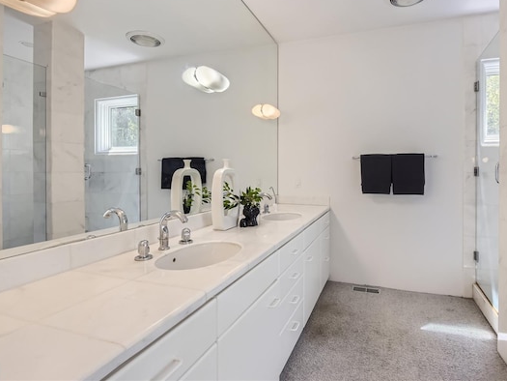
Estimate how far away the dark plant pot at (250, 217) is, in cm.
180.9
